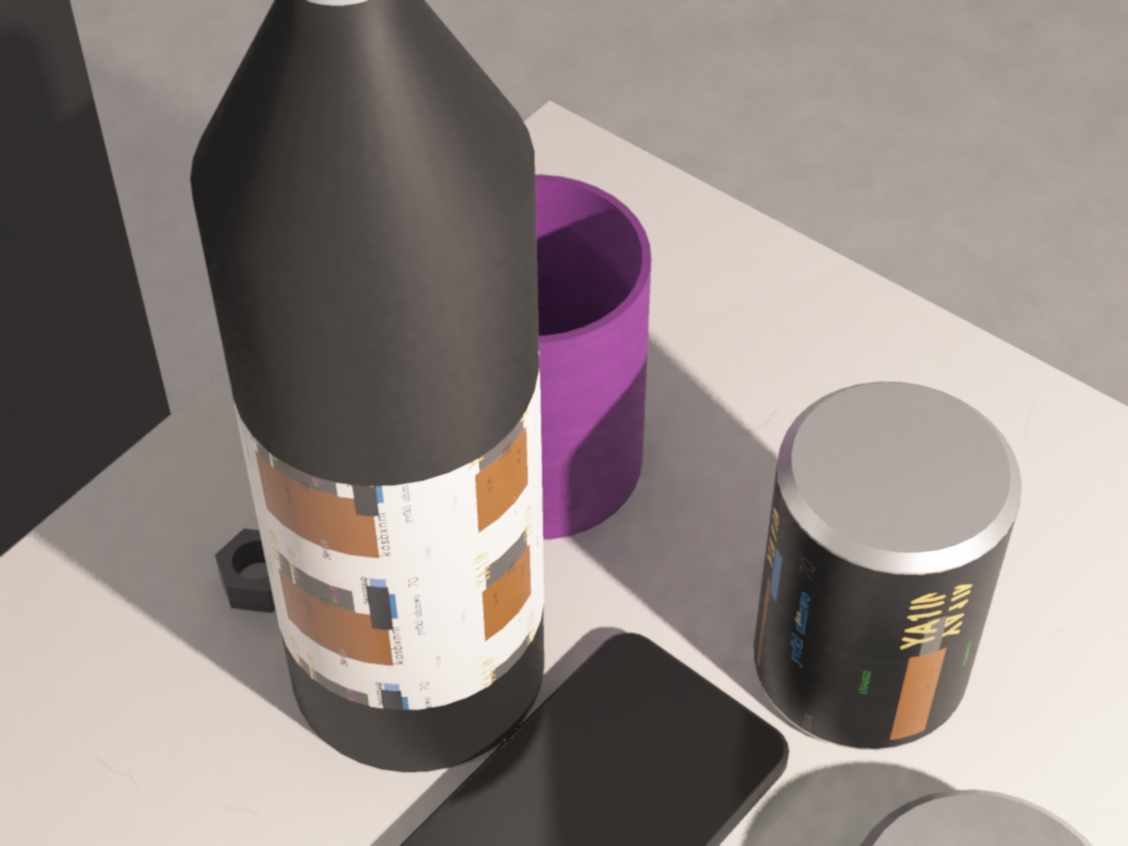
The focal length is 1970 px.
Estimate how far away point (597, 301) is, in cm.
71.6
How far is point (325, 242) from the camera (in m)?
0.471
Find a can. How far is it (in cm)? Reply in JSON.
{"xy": [882, 561], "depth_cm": 57.6}
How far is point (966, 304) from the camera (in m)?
1.877
